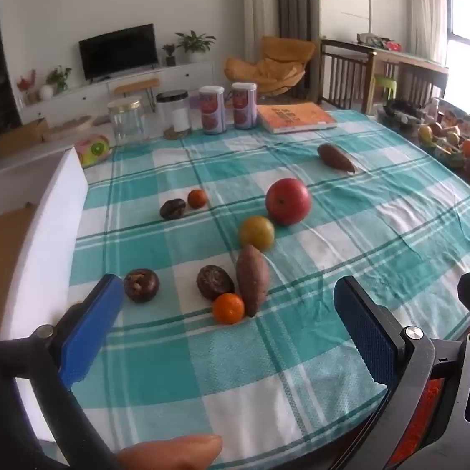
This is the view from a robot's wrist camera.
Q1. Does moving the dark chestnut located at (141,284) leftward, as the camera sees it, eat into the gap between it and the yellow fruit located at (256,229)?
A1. No.

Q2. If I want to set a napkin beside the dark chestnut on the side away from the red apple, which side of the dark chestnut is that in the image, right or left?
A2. Left.

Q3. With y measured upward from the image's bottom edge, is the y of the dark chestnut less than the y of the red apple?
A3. Yes.

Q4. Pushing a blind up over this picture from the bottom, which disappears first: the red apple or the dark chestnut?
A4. The dark chestnut.

